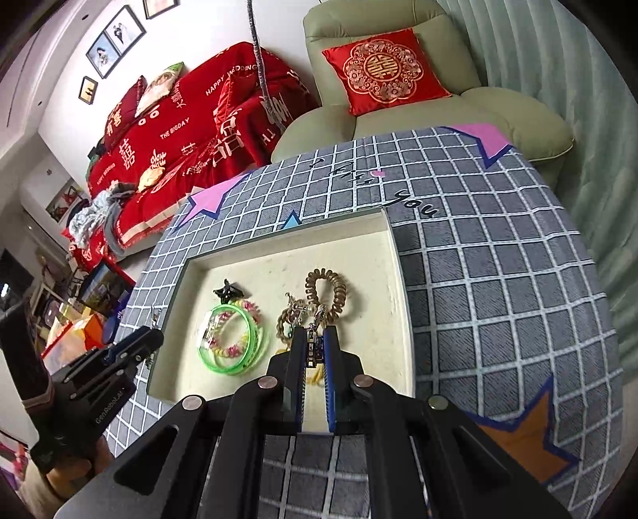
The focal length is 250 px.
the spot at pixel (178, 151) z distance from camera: 55.4 inches
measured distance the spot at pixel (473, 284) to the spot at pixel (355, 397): 7.5 inches
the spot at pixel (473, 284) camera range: 7.7 inches
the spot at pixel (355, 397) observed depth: 2.8 inches
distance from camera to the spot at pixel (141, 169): 60.9 inches
